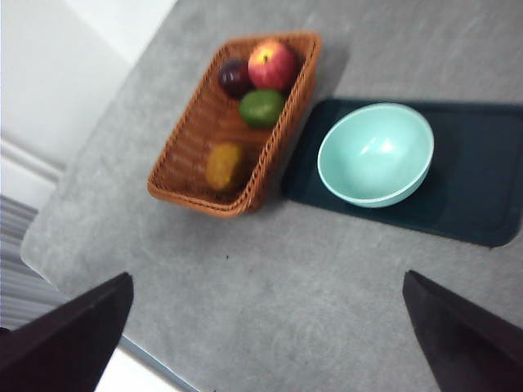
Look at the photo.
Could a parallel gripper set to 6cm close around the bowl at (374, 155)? Nope.
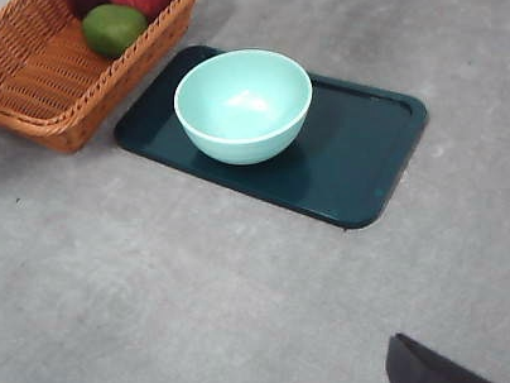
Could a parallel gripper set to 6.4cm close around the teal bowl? Nope.
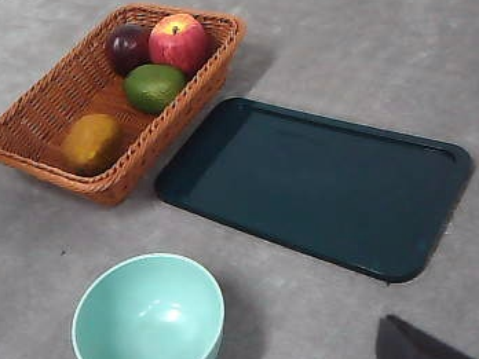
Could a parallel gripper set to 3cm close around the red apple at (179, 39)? Nope.
